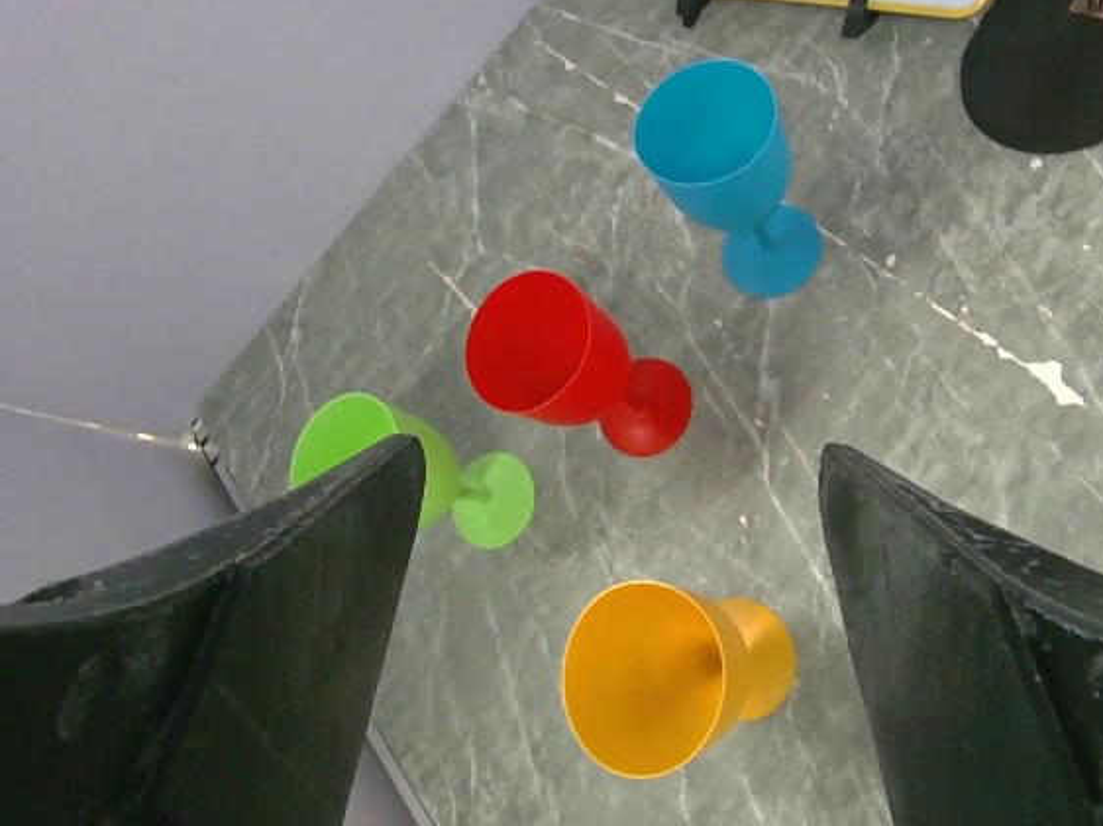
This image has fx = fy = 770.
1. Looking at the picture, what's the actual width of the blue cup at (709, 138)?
7.0 centimetres
